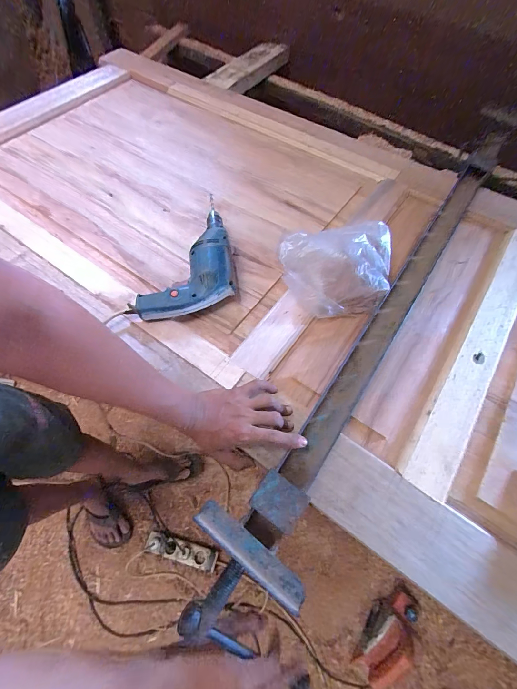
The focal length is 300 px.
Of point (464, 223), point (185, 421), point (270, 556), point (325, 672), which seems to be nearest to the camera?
point (270, 556)

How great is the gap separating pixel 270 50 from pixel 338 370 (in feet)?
4.587

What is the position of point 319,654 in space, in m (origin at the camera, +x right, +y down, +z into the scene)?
(0.198, 1.006, 0.965)

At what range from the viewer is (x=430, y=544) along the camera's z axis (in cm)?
38.4

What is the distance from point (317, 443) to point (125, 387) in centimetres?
27.4

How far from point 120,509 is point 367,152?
4.707 ft

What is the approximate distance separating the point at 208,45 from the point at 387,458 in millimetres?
1870

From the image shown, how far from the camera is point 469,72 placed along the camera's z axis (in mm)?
845

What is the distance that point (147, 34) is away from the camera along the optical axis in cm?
170.4

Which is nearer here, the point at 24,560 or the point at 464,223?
the point at 464,223

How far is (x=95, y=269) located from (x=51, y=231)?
163mm

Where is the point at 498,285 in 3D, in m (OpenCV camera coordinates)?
(0.493, -0.122, 0.612)

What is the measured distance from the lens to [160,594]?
1.002m

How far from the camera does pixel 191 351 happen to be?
0.503 metres

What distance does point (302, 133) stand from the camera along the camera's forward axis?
0.850 m

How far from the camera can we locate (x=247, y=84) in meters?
1.233

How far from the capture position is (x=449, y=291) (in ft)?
1.947

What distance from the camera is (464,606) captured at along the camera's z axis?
1.163 ft

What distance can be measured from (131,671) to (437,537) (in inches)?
15.38

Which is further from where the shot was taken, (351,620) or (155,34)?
(155,34)

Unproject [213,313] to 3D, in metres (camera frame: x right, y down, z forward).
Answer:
(-0.082, -0.057, 0.551)

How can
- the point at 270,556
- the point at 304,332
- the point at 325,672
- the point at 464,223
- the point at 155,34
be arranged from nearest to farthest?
the point at 270,556
the point at 304,332
the point at 464,223
the point at 325,672
the point at 155,34

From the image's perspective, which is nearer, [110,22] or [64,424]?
[64,424]
